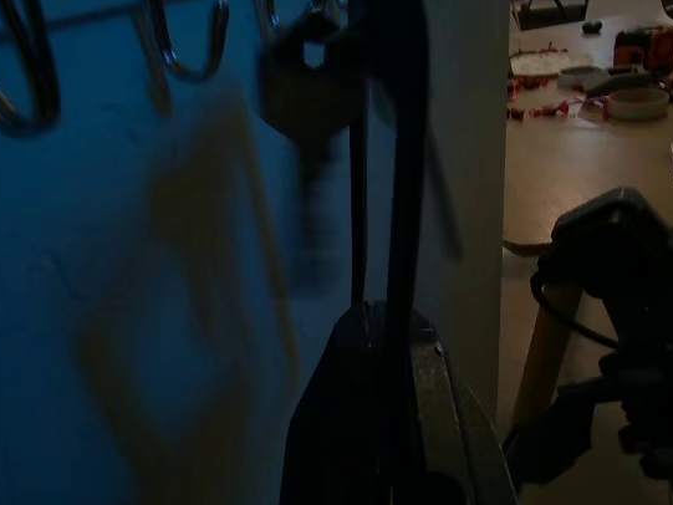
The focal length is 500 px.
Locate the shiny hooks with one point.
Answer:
(169,57)

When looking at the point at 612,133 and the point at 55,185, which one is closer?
the point at 55,185

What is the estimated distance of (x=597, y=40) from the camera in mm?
1021

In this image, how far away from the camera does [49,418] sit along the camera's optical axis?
0.321ft

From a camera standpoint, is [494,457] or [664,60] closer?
[494,457]

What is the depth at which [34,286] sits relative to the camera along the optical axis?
0.301 ft

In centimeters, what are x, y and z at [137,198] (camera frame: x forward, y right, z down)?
(11.0, -4.4, -1.2)

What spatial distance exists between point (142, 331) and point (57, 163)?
4.3 cm

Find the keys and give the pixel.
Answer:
(309,85)

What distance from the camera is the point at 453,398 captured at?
7.4 centimetres

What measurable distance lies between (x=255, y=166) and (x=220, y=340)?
0.170 ft

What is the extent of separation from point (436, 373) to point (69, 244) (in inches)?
2.91

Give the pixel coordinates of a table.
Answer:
(601, 157)

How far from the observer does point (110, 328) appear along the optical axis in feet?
0.35

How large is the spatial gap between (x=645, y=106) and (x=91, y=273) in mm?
869

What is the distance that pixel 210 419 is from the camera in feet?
0.47

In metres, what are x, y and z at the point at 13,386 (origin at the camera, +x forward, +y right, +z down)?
(0.091, -0.060, 0.025)

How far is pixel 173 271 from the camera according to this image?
0.12m

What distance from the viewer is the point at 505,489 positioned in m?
0.06

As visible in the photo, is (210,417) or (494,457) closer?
(494,457)
